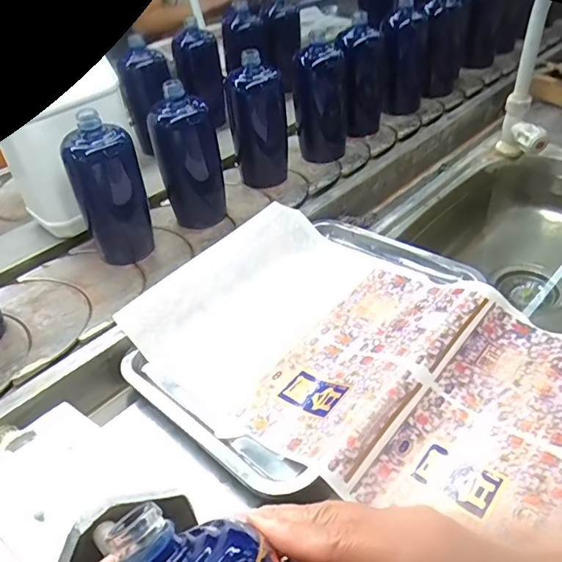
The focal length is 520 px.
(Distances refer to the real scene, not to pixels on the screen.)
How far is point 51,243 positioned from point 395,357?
1.617 feet

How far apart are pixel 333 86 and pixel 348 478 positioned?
1.968ft

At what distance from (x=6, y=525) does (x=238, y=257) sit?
0.368m

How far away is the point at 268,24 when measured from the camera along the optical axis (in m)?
1.100

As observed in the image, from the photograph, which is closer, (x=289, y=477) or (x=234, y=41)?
(x=289, y=477)

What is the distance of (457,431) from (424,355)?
77mm

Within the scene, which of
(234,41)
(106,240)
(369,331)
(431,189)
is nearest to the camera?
(369,331)

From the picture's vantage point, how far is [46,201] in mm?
688

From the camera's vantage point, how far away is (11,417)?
497mm

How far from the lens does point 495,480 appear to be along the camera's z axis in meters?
0.409

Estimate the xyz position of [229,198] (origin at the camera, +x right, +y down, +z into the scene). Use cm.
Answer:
(-7.9, -12.6, 79.3)

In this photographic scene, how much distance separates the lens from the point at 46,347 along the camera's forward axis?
0.567 metres

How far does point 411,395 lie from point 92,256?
463mm

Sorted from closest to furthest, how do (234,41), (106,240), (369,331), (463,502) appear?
1. (463,502)
2. (369,331)
3. (106,240)
4. (234,41)

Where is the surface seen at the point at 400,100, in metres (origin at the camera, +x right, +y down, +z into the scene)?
(0.230, -0.349, 1.000)

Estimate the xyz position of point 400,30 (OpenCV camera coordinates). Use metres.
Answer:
(0.219, -0.458, 0.949)

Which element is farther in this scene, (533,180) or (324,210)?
(533,180)

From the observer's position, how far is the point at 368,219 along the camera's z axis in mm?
788

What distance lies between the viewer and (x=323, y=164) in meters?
0.852

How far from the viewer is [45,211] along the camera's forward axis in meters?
0.699

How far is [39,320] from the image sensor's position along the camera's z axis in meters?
0.609

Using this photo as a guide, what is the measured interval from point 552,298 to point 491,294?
0.237 metres

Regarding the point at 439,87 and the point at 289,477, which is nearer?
the point at 289,477
